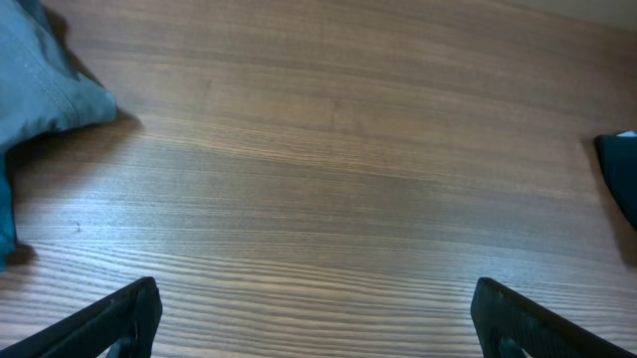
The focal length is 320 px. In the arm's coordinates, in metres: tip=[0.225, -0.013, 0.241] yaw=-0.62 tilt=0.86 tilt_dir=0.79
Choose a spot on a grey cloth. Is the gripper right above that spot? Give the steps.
Grey cloth: at (54, 100)
Spot straight below the gripper: (270, 306)
Error right in the image ≈ -0.217 m
Error up in the image ≈ 0.175 m
Image right, in the arm's axes = (cos(yaw), sin(yaw)) = (cos(-0.62), sin(-0.62)) = (0.814, -0.581)
Image up, in the arm's axes = (-sin(yaw), cos(yaw)) = (0.581, 0.814)
Move = error right × image right + error up × image up = -0.217 × (0.814, -0.581) + 0.175 × (0.581, 0.814) = (-0.075, 0.269) m
New position = tip + move = (0.225, -0.013) + (-0.075, 0.269) = (0.150, 0.256) m
Length of the move = √((-0.075)² + 0.269²) = 0.279 m
Lined up (within 0.02 m)? 0.279 ≥ 0.02, so no
